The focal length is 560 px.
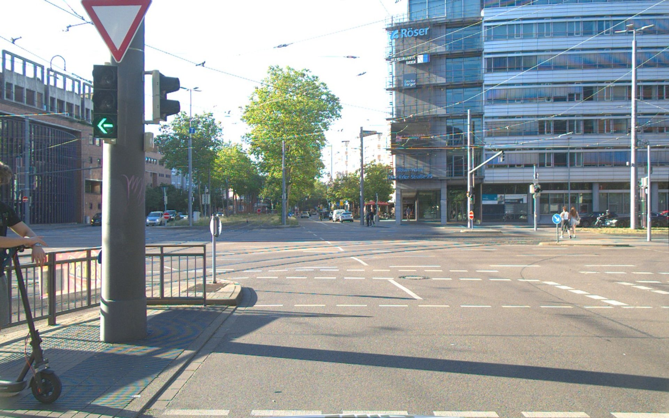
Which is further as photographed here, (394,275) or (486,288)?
(394,275)

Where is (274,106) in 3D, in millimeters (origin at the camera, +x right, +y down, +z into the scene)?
(-7675, -11112, 65933)

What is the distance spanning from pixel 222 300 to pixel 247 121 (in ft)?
225

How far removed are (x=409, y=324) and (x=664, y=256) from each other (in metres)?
15.3

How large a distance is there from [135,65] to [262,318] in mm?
3775

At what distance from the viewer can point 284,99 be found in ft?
218

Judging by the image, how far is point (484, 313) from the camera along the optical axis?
28.9 ft

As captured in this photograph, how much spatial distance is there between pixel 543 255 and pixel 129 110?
16.4m

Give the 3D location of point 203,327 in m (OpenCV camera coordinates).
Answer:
(-1.83, 1.56, 7.55)

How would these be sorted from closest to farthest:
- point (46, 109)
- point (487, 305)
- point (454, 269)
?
point (487, 305) → point (454, 269) → point (46, 109)

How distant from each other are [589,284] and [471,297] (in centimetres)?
368

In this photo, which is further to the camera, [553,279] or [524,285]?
[553,279]

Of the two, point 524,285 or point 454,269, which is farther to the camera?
point 454,269

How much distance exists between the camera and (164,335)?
23.1 ft

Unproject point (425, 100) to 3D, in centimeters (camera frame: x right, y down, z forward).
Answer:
(964, -1130, 6314)

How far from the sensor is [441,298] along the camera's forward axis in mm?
10365

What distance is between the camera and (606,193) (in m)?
59.8

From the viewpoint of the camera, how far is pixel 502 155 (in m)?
59.6

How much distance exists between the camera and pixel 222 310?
893 cm

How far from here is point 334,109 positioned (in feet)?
244

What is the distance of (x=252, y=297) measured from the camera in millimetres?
10380

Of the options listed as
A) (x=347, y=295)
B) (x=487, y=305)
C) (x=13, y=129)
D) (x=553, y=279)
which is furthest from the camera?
(x=13, y=129)

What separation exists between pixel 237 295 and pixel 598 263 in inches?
474
